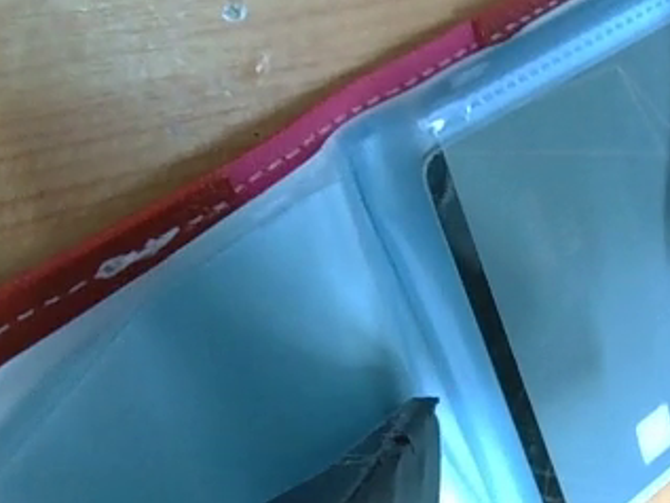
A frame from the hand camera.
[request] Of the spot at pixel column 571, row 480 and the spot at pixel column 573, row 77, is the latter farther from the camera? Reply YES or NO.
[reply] NO
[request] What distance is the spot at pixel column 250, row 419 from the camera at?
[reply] 5.2 inches
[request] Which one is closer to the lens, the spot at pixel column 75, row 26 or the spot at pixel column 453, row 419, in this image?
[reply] the spot at pixel column 75, row 26
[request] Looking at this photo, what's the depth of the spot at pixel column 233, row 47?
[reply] 4.9 inches
